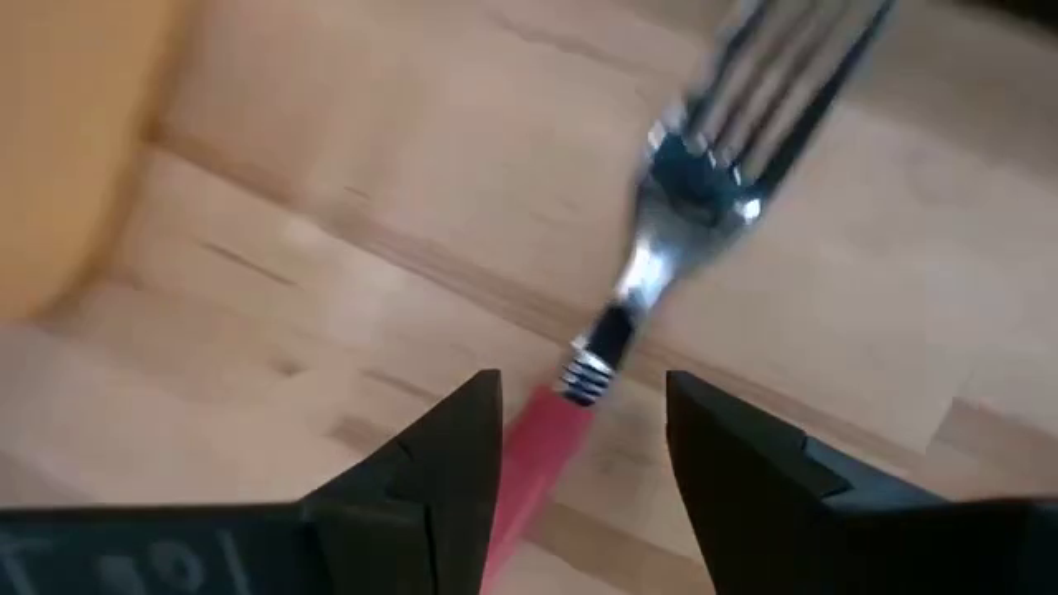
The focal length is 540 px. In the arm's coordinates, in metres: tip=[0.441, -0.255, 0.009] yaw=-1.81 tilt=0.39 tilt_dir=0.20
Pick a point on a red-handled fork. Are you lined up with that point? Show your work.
Red-handled fork: at (546, 443)
Going straight down, the gripper lands at: (592, 383)
Error right in the image ~ -0.009 m
Error up in the image ~ -0.014 m
Image right, in the arm's axes = (cos(yaw), sin(yaw)) = (cos(-1.81), sin(-1.81)) = (-0.237, -0.972)
Image up, in the arm's axes = (-sin(yaw), cos(yaw)) = (0.972, -0.237)
Move = error right * image right + error up * image up = -0.009 * (-0.237, -0.972) + (-0.014) * (0.972, -0.237) = (-0.011, 0.012) m
Goal = tip + move = (0.441, -0.255) + (-0.011, 0.012) = (0.430, -0.243) m
Length of the move = sqrt((-0.011)**2 + 0.012**2) = 0.016 m
Lined up (within 0.02 m)? 0.016 < 0.02, so yes
